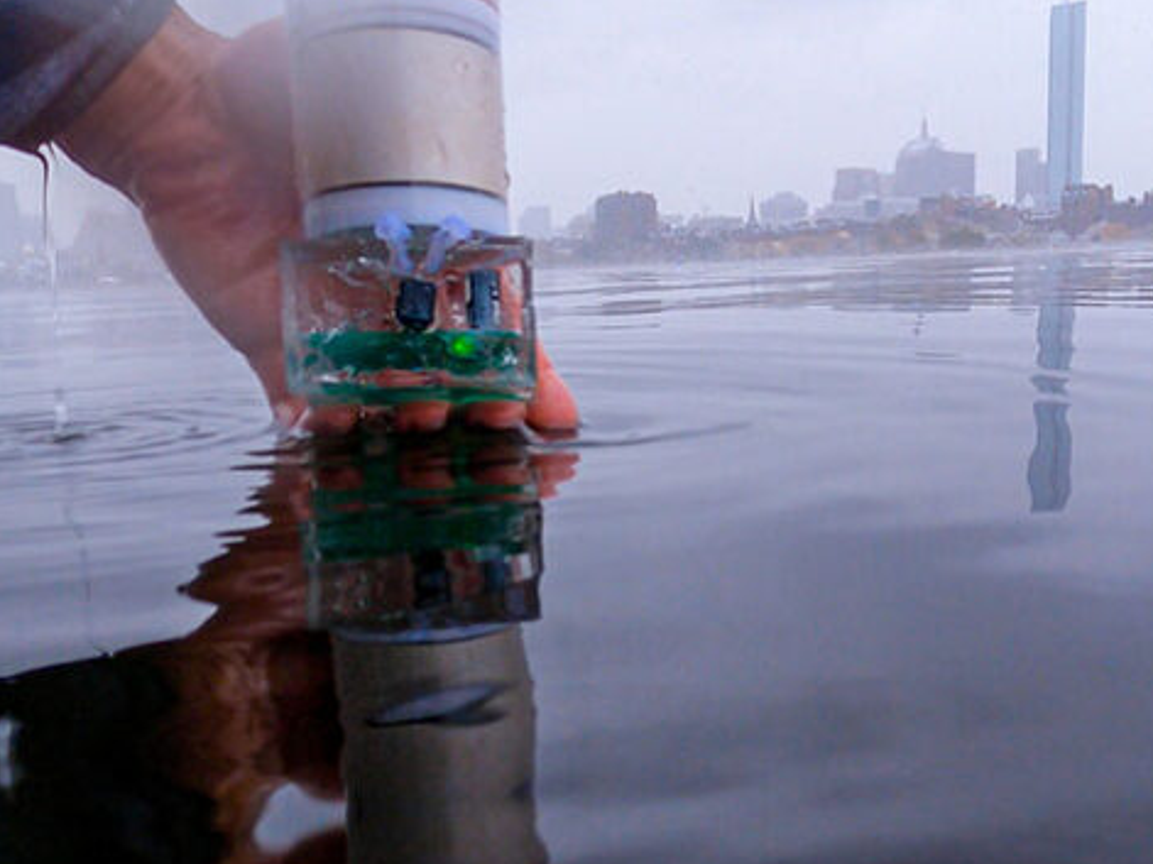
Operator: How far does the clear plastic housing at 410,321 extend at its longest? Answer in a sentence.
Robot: From one end to the other, the clear plastic housing at 410,321 is roughly 6.5 cm.
